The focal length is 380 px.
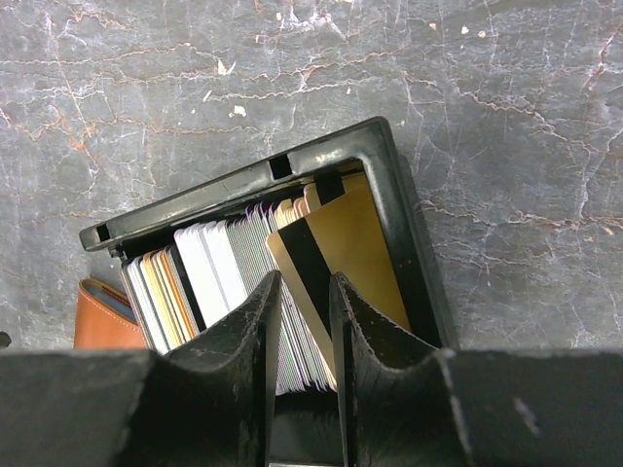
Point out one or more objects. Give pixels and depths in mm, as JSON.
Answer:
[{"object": "black tray", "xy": [234, 187], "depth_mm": 128}, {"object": "credit cards", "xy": [215, 262], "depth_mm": 179}]

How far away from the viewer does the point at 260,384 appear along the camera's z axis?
0.081 meters

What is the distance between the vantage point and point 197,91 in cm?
21.9

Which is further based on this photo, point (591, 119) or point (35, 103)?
point (35, 103)

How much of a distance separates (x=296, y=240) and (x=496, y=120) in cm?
10.1

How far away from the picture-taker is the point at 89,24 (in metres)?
0.241

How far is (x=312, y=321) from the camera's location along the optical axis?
153mm

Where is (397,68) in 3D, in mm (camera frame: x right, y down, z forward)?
(40, -76, 174)

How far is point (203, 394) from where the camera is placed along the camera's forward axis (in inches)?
1.84

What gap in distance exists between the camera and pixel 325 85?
0.189m

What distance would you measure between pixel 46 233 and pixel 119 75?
0.148 metres

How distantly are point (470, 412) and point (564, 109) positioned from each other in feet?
0.539

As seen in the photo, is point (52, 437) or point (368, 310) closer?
point (52, 437)

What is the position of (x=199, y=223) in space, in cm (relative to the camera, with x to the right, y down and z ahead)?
(-5.2, -0.6, 18.1)

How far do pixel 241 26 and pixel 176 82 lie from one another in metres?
0.052

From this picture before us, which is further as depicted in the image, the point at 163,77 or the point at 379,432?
the point at 163,77

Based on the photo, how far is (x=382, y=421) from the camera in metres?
0.058

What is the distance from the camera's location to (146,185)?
24.9 centimetres
